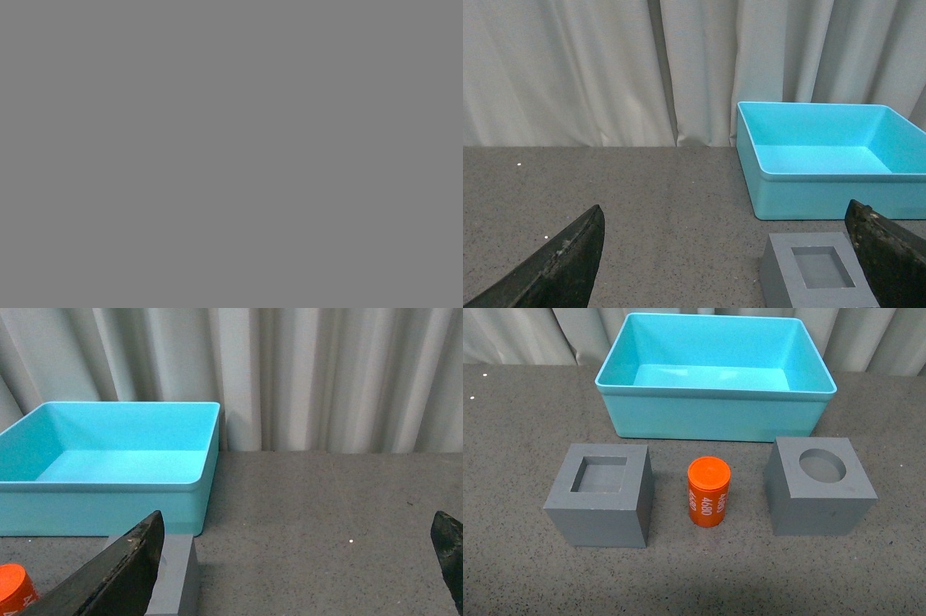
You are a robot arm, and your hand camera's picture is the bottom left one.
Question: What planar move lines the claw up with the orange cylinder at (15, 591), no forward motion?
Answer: Lining the jaws up with the orange cylinder at (15, 591) requires a translation of 8.9 inches to the left and 7.2 inches down.

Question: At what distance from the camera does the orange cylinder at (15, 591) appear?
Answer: The estimated depth of the orange cylinder at (15, 591) from the camera is 11.2 inches.

